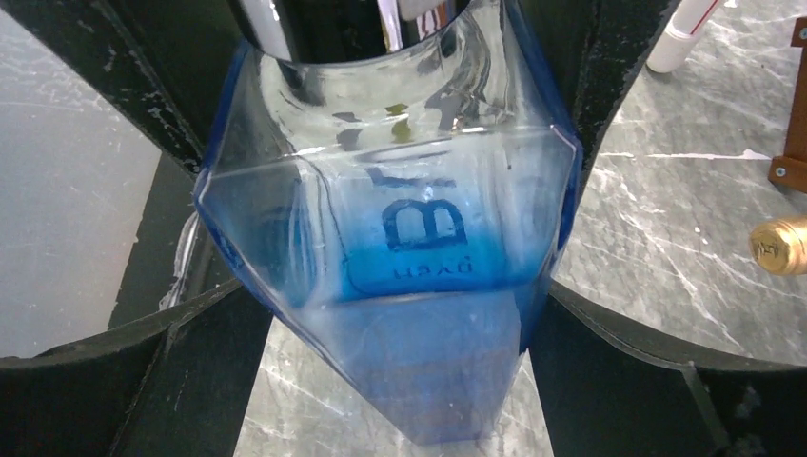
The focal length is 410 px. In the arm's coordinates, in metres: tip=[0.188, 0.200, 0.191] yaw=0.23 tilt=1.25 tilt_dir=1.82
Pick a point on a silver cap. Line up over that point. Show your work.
Silver cap: pixel (304, 30)
Spot straight below the gripper: (395, 278)
Gap right in the image ≈ -0.001 m
Gap up in the image ≈ 0.008 m
Image right, in the arm's axes = (cos(yaw), sin(yaw)) = (cos(0.23), sin(0.23)) = (0.974, 0.228)
Image up, in the arm's axes = (-sin(yaw), cos(yaw)) = (-0.228, 0.974)
Move = gap right × image right + gap up × image up = -0.001 × (0.974, 0.228) + 0.008 × (-0.228, 0.974) = (-0.003, 0.008) m
Target = tip + move = (0.188, 0.200) + (-0.003, 0.008) = (0.185, 0.208) m
Distance to move = √((-0.003)² + 0.008²) = 0.009 m
Lined up before the move (within 0.02 m)? 0.009 < 0.02, so yes
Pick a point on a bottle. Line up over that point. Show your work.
Bottle: pixel (384, 194)
Spot straight below the gripper: (395, 278)
Gap right in the image ≈ 0.008 m, after correcting for the viewing angle (in raw pixels, the point is left of the landing spot)
Gap up in the image ≈ -0.009 m, after correcting for the viewing angle (in raw pixels, the point is above the landing spot)
Image right, in the arm's axes = (cos(yaw), sin(yaw)) = (cos(0.23), sin(0.23)) = (0.974, 0.228)
Image up, in the arm's axes = (-sin(yaw), cos(yaw)) = (-0.228, 0.974)
Move = gap right × image right + gap up × image up = 0.008 × (0.974, 0.228) + (-0.009) × (-0.228, 0.974) = (0.010, -0.007) m
Target = tip + move = (0.188, 0.200) + (0.010, -0.007) = (0.198, 0.193) m
Distance to move = √(0.010² + (-0.007)²) = 0.012 m
Lined up before the move (within 0.02 m)? 0.012 < 0.02, so yes
